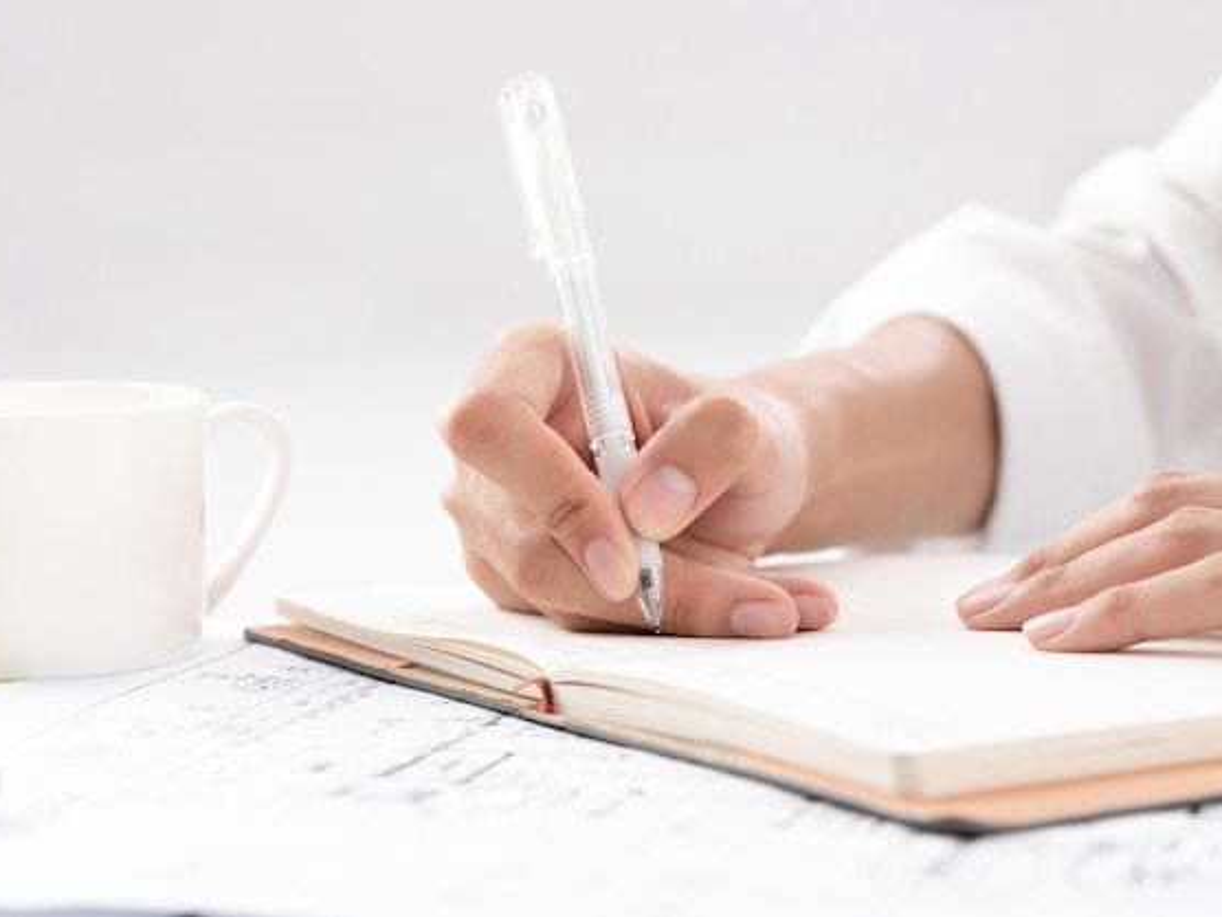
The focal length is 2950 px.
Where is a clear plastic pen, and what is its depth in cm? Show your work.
Position in the image: (574, 293)
Opposite edges: (521, 78), (658, 627)
Size in the image = √((658 - 521)² + (627 - 78)²) = 566 px
Actual size ≈ 15.2 cm
Distance from the camera = focal length × actual size / size in the image = 2950 × 15.2 / 566 = 79.2 cm
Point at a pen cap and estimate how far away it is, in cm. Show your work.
Position in the image: (543, 170)
Opposite edges: (521, 75), (563, 258)
Size in the image = √((563 - 521)² + (258 - 75)²) = 188 px
Actual size ≈ 5.0 cm
Distance from the camera = focal length × actual size / size in the image = 2950 × 5.0 / 188 = 78.5 cm
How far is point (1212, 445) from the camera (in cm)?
106.4
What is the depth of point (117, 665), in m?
0.781
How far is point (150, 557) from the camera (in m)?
0.783
